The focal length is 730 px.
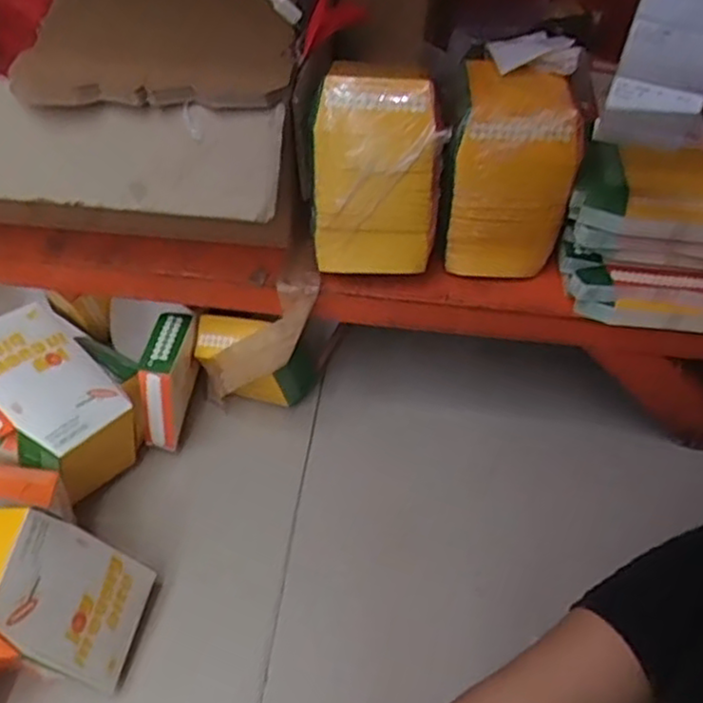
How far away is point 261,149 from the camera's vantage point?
636mm

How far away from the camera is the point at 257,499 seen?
0.826 meters

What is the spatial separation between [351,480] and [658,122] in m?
0.514

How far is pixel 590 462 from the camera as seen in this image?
33.61 inches

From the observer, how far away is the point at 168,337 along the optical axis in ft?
2.564

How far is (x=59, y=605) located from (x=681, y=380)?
0.628 metres

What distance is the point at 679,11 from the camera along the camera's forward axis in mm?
449

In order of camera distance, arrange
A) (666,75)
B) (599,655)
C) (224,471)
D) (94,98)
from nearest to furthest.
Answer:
(599,655)
(666,75)
(94,98)
(224,471)

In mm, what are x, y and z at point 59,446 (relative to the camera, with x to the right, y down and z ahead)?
(-271, 88, 673)

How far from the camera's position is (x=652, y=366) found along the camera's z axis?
0.742 m

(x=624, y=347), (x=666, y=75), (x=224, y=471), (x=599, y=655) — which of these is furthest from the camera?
(x=224, y=471)

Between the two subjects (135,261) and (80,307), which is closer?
(135,261)

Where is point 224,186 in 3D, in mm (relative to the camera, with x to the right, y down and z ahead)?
(-113, -146, 644)

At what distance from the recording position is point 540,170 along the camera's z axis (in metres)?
0.640

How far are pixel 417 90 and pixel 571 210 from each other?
18.4cm

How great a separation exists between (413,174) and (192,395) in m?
0.345

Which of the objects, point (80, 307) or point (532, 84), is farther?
point (80, 307)

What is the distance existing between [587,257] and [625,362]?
12.7 cm

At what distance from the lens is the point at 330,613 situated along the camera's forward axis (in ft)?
2.674

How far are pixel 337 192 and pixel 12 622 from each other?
43.5 centimetres

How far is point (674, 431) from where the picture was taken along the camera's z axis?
81.9 cm

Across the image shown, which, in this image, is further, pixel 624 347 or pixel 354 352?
pixel 354 352

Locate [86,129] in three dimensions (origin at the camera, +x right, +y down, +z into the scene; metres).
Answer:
(-0.232, -0.194, 0.635)
